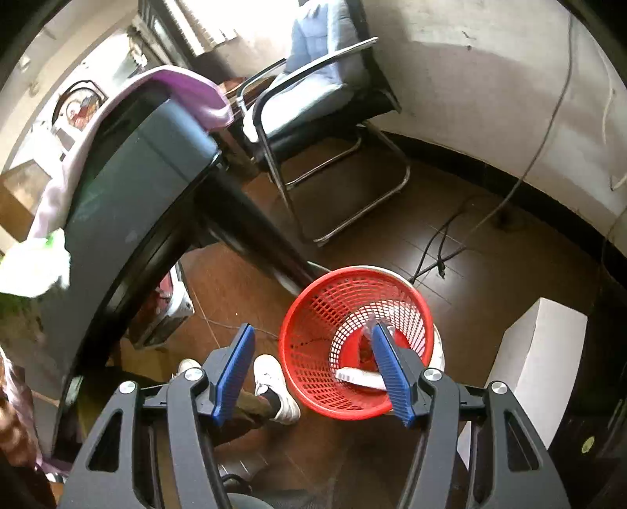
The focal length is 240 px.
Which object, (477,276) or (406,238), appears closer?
(477,276)

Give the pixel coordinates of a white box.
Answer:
[536, 352]

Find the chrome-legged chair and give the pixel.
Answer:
(313, 98)

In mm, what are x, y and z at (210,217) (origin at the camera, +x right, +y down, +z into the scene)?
(-120, -55, 253)

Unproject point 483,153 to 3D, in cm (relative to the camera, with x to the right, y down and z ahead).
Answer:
(60.2, -40.4, 64.5)

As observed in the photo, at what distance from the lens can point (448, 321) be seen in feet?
2.040

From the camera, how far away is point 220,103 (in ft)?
0.640

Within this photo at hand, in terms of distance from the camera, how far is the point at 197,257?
129.7 cm

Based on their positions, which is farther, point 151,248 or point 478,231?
point 478,231

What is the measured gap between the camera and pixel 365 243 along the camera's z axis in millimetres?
867

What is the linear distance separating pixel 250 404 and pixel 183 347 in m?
0.739

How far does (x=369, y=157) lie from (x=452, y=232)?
1.929ft

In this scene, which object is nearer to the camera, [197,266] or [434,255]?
[434,255]

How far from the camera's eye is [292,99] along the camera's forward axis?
59.6cm

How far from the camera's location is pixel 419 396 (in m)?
0.067

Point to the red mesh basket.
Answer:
(313,345)

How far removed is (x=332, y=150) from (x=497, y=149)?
2.858 ft

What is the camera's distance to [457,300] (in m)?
0.635

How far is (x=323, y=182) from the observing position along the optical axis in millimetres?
1138

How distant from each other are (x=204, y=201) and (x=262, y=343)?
73.0 centimetres
